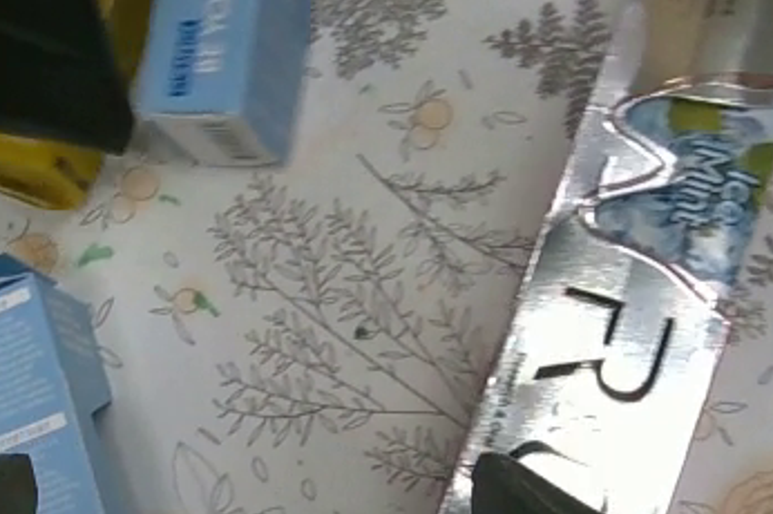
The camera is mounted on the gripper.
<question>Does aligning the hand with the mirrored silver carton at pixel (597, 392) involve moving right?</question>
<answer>Yes.</answer>
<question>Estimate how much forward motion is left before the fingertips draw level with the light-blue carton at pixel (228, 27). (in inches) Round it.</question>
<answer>6 in.</answer>
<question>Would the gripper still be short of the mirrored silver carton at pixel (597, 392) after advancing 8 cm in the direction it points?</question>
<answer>No.</answer>
